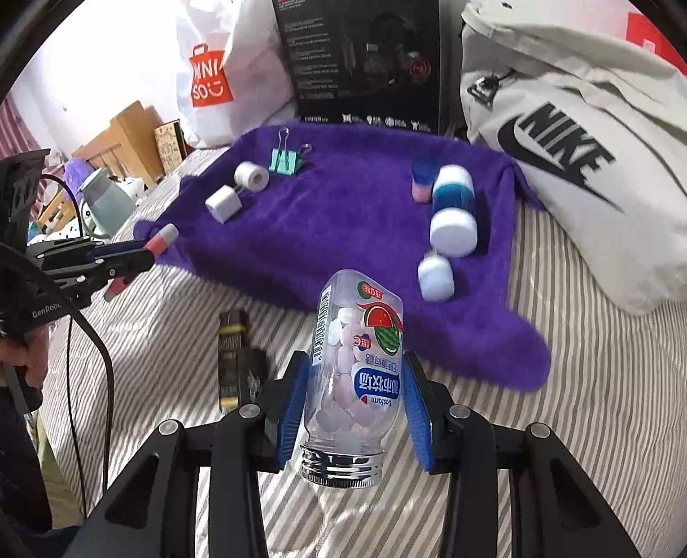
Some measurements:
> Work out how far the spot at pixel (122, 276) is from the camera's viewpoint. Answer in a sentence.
Seen from the camera, the spot at pixel (122, 276) lies at a depth of 15.9 centimetres.
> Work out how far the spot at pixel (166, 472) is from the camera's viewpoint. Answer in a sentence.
Seen from the camera, the spot at pixel (166, 472) lies at a depth of 4.4 centimetres.
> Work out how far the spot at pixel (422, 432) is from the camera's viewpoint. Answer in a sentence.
Seen from the camera, the spot at pixel (422, 432) lies at a depth of 7.0 centimetres.
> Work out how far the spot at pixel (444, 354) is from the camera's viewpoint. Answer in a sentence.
Seen from the camera, the spot at pixel (444, 354) lies at a depth of 14.3 centimetres.
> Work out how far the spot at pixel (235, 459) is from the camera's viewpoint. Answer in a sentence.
Seen from the camera, the spot at pixel (235, 459) lies at a depth of 5.3 centimetres.
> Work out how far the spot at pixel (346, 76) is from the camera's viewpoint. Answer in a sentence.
Seen from the camera, the spot at pixel (346, 76) lies at a depth of 28.5 centimetres.
